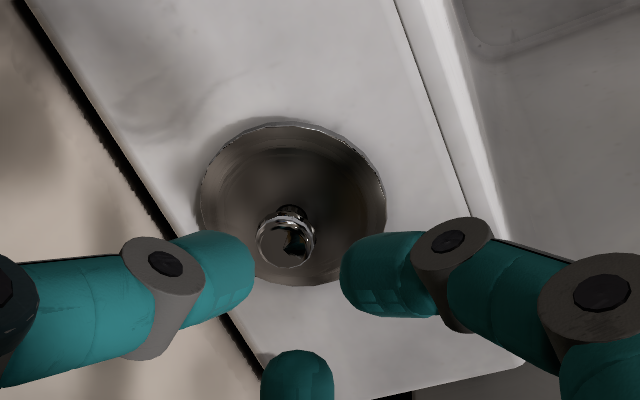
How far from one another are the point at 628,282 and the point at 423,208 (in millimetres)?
113

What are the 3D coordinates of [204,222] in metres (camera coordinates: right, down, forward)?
(-0.043, 0.008, 0.211)

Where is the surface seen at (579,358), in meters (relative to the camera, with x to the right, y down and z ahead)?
(0.040, 0.024, 0.087)

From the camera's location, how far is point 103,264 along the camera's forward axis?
4.44 inches

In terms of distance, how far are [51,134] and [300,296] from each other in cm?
10.9

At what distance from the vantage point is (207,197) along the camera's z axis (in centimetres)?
20.4

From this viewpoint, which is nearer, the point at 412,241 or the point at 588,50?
the point at 412,241

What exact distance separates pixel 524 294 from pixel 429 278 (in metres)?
0.03

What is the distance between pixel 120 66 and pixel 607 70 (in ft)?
1.10

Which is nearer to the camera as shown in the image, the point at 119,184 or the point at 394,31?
the point at 394,31

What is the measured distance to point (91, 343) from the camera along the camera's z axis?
0.345ft

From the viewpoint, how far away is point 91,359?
108mm

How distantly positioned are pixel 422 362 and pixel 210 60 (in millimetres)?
150

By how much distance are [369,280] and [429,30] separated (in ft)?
0.26

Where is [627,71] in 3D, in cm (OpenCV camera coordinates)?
(20.5, -8.5, 38.1)

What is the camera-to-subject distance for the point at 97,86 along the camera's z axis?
0.633 ft

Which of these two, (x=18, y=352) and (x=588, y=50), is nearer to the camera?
(x=18, y=352)

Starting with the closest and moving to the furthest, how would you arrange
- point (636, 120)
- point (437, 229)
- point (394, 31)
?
1. point (437, 229)
2. point (394, 31)
3. point (636, 120)

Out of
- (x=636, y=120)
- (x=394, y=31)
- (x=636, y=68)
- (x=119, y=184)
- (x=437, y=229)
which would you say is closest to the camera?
(x=437, y=229)

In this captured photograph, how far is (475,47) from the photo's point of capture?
0.48 m

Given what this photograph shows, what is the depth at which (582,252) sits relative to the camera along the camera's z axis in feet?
0.89

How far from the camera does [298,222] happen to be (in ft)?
0.61

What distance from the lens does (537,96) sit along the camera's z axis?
15.91 inches
